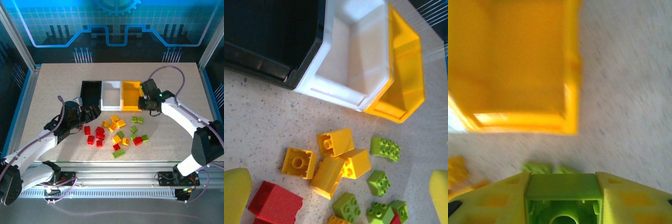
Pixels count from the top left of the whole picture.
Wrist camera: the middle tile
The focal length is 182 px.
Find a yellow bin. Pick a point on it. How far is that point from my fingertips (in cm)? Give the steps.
Where the fingertips would meet: pixel (339, 178), depth ≈ 9.3 cm
Yellow bin: pixel (404, 70), depth ≈ 37.7 cm
Forward = object depth − fingertip depth = 37.7 − 9.3 = 28.4 cm
Right of the fingertips ≈ 14.0 cm
Down from the fingertips ≈ -12.1 cm
Distance = √(forward² + right² + down²) = √(28.4² + 14.0² + (-12.1)²) = 33.9 cm
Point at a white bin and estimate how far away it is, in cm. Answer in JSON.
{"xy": [328, 89], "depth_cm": 23.6}
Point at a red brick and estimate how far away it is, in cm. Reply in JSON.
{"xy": [275, 205], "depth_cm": 17.7}
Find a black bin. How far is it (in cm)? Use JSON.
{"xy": [257, 65], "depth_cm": 18.1}
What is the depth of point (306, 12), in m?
0.211
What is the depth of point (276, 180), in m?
0.213
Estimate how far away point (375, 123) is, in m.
0.354
